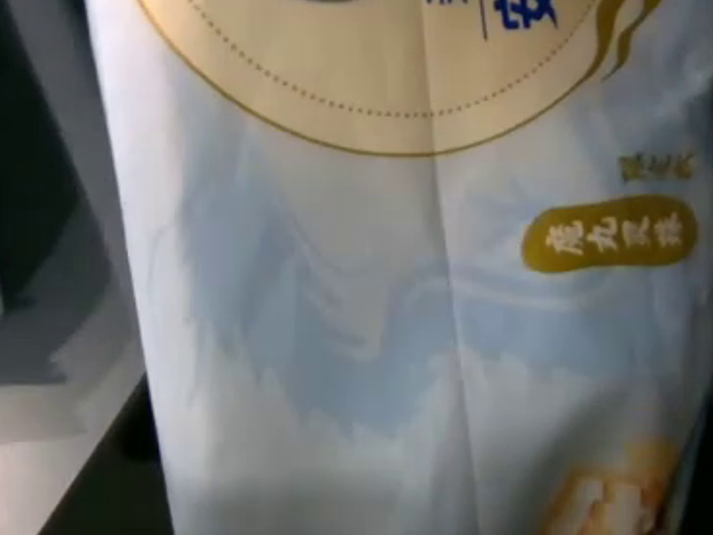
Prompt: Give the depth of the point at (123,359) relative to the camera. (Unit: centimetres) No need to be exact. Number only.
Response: 18

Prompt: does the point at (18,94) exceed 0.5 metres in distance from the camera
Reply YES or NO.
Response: NO

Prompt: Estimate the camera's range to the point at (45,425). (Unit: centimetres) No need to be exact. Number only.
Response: 17

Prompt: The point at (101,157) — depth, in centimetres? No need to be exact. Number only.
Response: 19

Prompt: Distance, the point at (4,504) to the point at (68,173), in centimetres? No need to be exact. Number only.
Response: 10

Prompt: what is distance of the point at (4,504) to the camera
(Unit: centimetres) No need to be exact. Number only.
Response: 16

